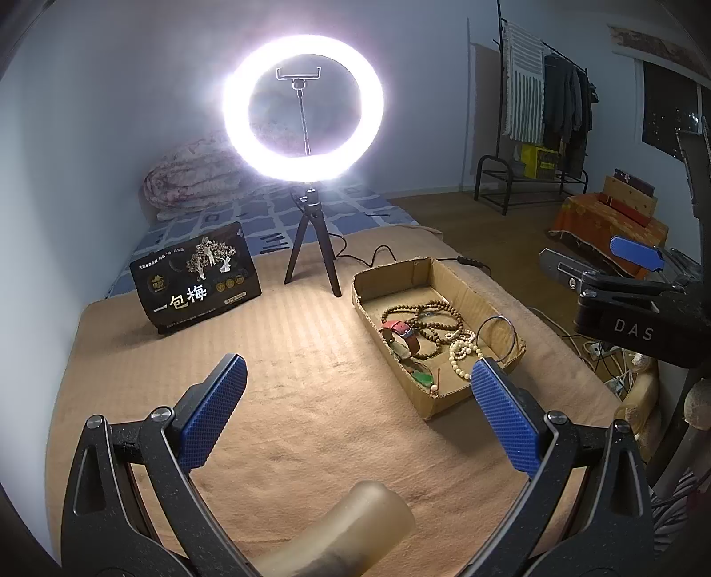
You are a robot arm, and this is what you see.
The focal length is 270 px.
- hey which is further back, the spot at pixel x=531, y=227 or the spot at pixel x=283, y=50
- the spot at pixel x=531, y=227
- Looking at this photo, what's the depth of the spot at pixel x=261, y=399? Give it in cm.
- 33.8 cm
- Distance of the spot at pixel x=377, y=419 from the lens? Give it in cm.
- 31.5 cm
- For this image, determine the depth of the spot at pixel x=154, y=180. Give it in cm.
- 87.7 cm
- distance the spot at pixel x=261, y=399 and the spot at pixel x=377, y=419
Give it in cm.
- 16.0 cm
